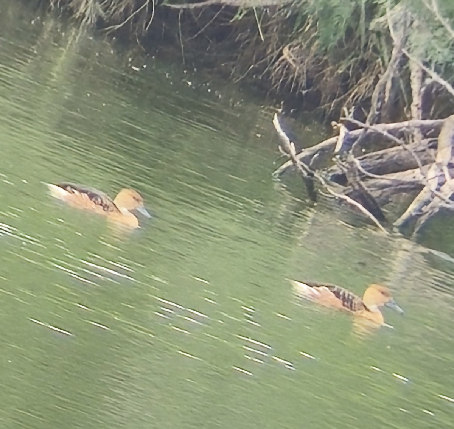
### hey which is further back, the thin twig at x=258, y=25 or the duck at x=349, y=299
the thin twig

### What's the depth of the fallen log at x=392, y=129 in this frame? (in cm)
435.1 centimetres

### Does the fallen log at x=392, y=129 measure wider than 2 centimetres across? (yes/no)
yes

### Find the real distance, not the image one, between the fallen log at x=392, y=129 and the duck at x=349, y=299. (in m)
1.090 metres

